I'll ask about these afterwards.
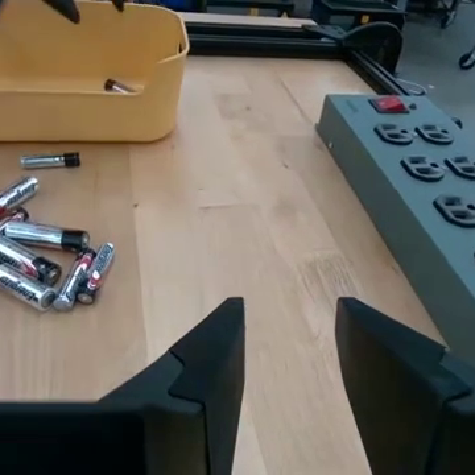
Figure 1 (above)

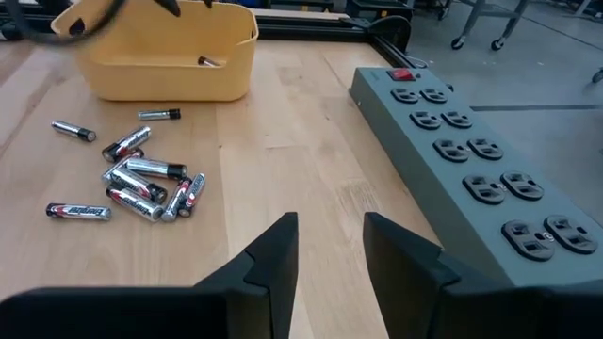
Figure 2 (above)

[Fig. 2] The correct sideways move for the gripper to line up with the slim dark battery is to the left.
